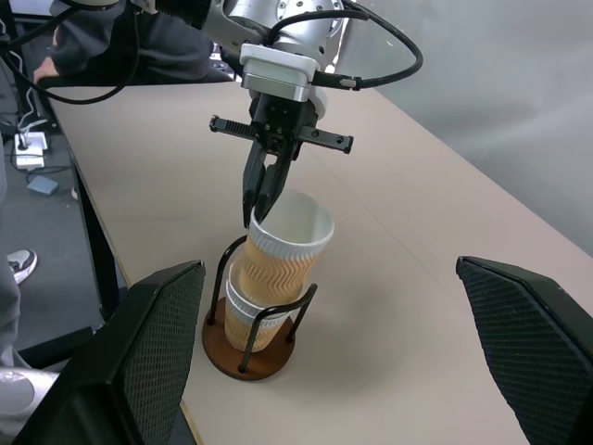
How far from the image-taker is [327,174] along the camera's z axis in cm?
64.0

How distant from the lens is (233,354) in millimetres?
365

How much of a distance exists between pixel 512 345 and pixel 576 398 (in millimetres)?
17

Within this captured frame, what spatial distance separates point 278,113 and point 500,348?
0.766 ft

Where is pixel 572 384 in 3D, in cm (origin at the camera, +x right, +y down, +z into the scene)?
(4.8, 2.8, 6.2)

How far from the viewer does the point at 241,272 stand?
0.31 metres

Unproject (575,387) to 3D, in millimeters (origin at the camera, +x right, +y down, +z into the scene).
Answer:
(48, 28, 62)

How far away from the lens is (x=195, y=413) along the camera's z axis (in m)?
0.33

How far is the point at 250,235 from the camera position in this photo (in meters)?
0.29

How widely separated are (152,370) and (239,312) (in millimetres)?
259

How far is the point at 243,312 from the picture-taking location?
1.041 feet

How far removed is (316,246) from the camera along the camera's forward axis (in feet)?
0.93

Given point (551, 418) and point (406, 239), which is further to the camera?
point (406, 239)

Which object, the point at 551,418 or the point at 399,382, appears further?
the point at 399,382

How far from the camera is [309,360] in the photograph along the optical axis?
0.39 metres

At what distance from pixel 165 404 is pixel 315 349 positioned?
1.114 feet

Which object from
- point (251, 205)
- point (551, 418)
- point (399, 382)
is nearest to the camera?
point (551, 418)
